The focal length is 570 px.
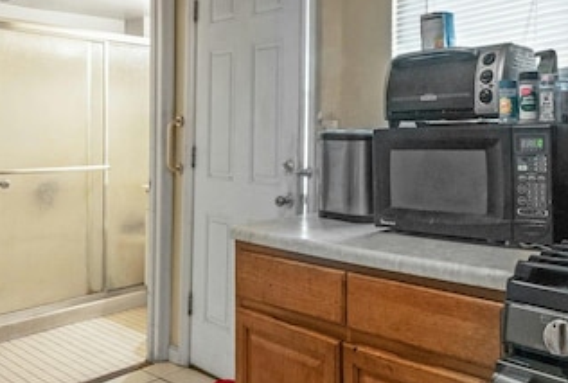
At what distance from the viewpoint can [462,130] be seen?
140 cm

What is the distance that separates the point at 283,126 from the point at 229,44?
564 millimetres

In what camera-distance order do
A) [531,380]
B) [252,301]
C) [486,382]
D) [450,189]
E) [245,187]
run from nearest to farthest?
[531,380]
[486,382]
[450,189]
[252,301]
[245,187]

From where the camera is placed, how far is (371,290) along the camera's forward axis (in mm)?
1391

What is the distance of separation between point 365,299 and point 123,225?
3.31 m

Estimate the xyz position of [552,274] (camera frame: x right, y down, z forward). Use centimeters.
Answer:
(50, 16, 102)

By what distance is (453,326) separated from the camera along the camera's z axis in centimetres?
121

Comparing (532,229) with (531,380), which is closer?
(531,380)

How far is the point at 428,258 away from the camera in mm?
1277

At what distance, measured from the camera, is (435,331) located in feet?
4.10

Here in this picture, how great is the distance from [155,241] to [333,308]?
1891mm

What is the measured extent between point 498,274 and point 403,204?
49 cm

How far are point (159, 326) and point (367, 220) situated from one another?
1792mm

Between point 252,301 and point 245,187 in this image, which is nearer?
point 252,301

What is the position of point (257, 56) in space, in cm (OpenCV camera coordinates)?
(-11, -62, 265)

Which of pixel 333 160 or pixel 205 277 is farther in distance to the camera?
pixel 205 277

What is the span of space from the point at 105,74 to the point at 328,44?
2404 millimetres

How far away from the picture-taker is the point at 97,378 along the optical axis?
314 centimetres

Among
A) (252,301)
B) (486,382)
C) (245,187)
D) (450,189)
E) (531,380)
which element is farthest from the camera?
(245,187)

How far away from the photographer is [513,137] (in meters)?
1.28

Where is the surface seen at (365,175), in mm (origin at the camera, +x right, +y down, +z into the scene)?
(263, -51, 1798)

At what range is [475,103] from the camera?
1498 millimetres

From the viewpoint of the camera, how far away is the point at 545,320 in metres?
0.95
